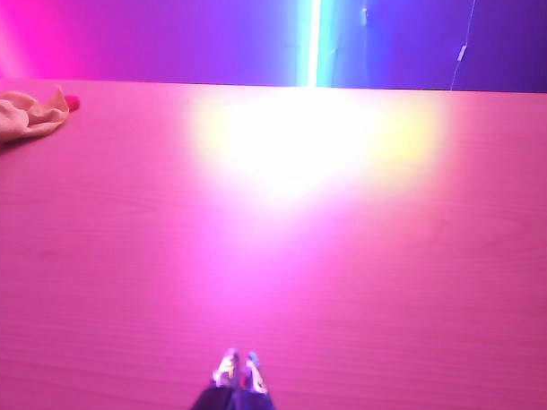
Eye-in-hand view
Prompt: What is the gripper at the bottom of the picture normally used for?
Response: Grasping and holding objects

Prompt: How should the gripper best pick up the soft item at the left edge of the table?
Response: Pinch a raised fold gently

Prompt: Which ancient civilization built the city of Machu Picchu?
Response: The Inca civilization

Prompt: Compute the depth of the crumpled cloth at (21,115) in camera coordinates. Give it in mm. Format: JSON
Response: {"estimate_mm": 522}

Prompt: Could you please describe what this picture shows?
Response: A gripper points over a mostly empty, pink-lit table with a bright glare on its surface, a crumpled cloth at the left edge, and a glowing vertical light against a purple and blue background.

